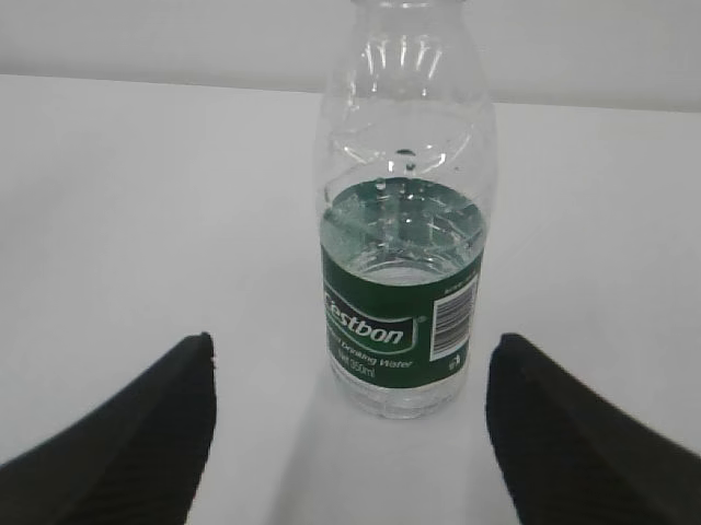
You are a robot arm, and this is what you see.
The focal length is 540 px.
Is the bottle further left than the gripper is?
no
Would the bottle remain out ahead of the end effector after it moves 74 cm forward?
no
